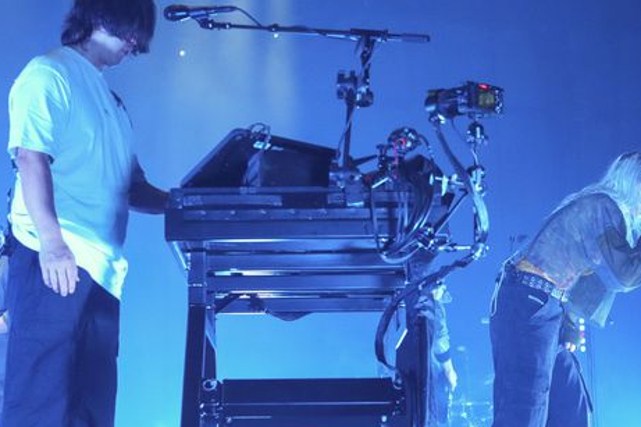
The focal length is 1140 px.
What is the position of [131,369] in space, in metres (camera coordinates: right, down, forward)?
(-1.42, 1.17, 8.43)

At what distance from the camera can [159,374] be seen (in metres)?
8.35

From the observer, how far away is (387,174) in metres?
2.65

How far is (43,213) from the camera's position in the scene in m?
2.55

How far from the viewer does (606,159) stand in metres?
8.20

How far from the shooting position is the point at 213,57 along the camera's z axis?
8705 mm

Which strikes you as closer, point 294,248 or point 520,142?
point 294,248

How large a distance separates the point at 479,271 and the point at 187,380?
5.73 metres

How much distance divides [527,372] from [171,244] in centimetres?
162

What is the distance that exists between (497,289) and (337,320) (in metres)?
4.42

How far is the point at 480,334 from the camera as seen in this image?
26.5ft

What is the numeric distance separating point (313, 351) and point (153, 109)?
2226 mm

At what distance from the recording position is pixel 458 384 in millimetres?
7564

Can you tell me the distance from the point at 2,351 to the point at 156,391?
3085mm

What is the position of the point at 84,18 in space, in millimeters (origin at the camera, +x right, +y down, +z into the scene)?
(-606, -500, 2905)

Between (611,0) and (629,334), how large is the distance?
2.38 meters

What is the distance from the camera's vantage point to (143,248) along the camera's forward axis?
8.62m

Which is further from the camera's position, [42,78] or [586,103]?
[586,103]

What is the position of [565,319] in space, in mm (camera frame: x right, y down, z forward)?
(890, 386, 4192)

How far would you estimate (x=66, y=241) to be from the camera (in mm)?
2676
